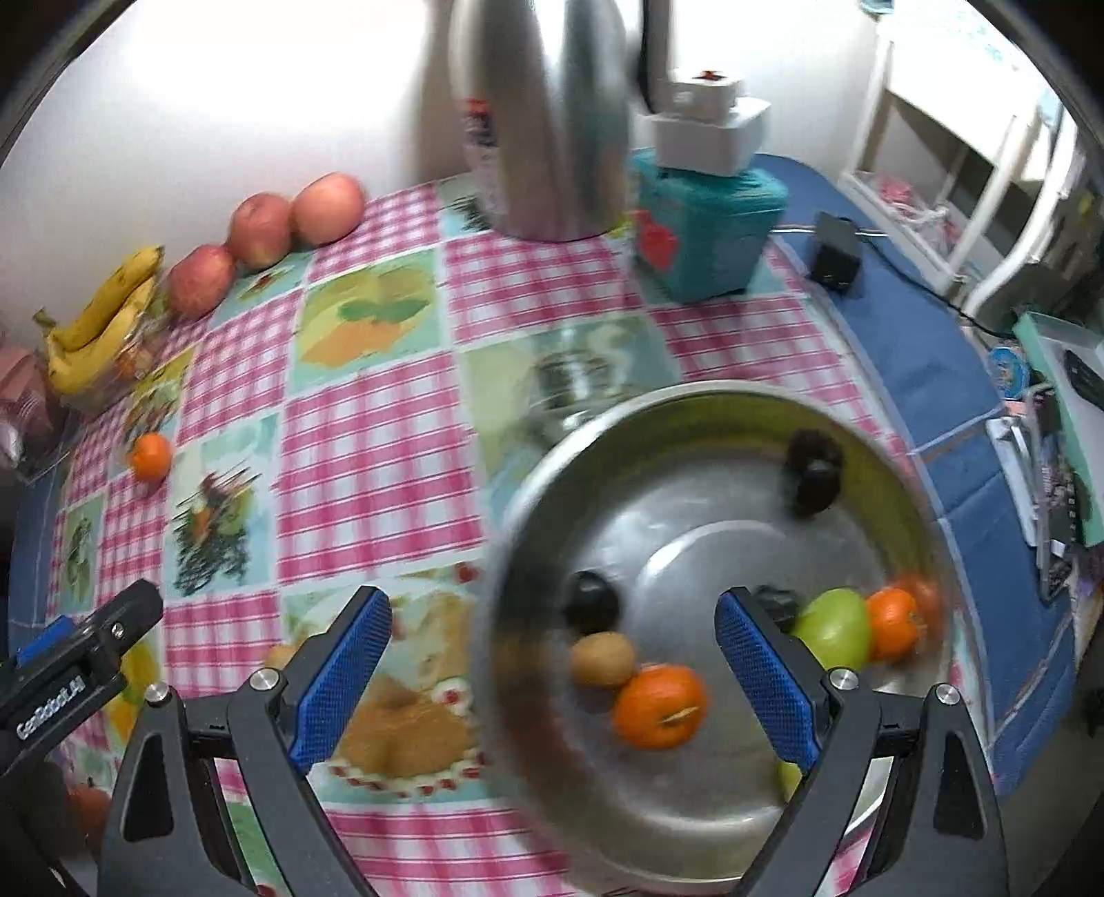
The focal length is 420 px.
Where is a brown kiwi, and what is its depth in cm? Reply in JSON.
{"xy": [602, 659], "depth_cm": 15.4}
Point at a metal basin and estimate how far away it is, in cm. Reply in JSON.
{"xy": [690, 427], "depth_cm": 19.4}
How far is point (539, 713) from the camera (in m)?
0.16
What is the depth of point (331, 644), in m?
0.08
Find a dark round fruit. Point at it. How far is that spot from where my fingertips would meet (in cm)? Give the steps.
Where the fingertips would meet: pixel (553, 590), depth ≈ 12.9 cm
Dark round fruit: pixel (590, 599), depth ≈ 16.5 cm
Forward = object depth − fingertip depth = 16.5 − 12.9 = 3.6 cm
Right of the fingertips ≈ 1.5 cm
Down from the fingertips ≈ 1.4 cm
Distance = √(forward² + right² + down²) = √(3.6² + 1.5² + 1.4²) = 4.1 cm
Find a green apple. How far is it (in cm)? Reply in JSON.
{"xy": [835, 628], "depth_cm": 13.7}
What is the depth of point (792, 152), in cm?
35.7
